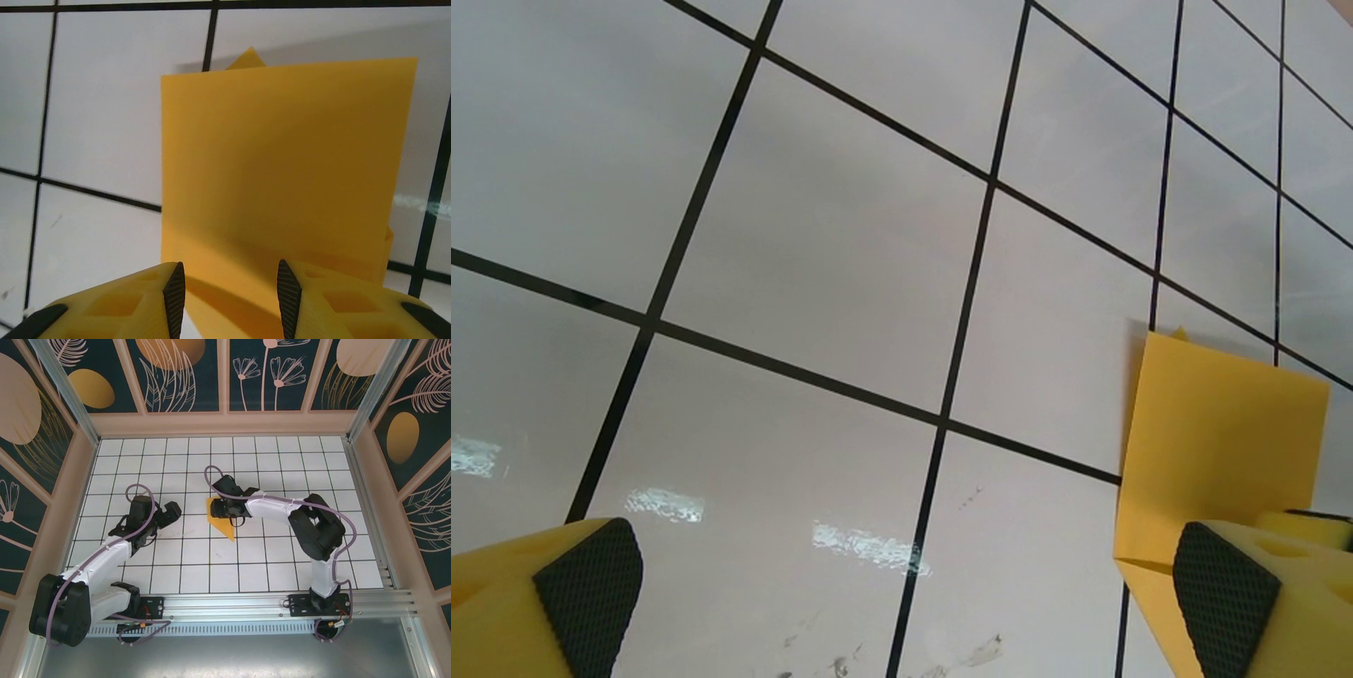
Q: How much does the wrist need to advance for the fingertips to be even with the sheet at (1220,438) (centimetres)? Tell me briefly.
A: Still 13.9 cm.
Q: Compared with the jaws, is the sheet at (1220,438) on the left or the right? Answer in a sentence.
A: The answer is right.
